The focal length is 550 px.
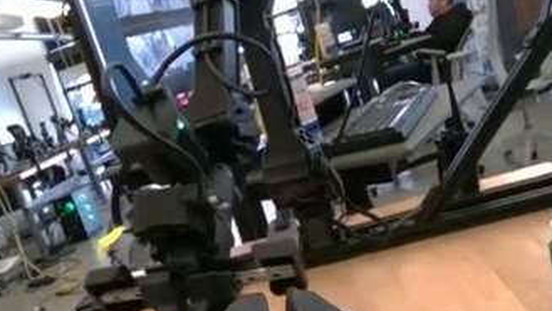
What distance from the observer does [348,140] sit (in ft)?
3.321

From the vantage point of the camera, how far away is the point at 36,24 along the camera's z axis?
4989 millimetres

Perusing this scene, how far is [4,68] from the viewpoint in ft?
16.393

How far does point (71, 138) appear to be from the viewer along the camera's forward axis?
4.899 m

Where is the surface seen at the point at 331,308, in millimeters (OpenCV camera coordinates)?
(10, 27, 95)

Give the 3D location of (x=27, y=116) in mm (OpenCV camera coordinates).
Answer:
(-2305, -361, 4880)

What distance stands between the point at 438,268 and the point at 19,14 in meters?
5.176

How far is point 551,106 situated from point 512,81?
328.0 centimetres

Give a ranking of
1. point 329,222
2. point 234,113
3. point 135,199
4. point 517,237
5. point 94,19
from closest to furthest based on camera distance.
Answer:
point 135,199 < point 234,113 < point 517,237 < point 329,222 < point 94,19

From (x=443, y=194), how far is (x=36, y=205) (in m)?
4.223

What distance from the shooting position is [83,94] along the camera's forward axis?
4.979 metres

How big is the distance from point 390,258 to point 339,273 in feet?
0.217

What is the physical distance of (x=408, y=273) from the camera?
2.097 feet

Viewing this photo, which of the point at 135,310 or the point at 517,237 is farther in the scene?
the point at 135,310

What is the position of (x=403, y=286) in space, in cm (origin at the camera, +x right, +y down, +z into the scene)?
(14.0, 14.6, 61.0)

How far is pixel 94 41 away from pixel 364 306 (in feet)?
2.864

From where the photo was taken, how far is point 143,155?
0.443m

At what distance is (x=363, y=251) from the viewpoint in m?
0.733

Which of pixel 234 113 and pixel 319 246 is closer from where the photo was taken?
pixel 234 113

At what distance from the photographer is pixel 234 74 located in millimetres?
567

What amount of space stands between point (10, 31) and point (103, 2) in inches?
167.76

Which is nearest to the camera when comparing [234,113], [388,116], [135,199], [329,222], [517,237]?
[135,199]

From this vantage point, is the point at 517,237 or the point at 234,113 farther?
the point at 517,237
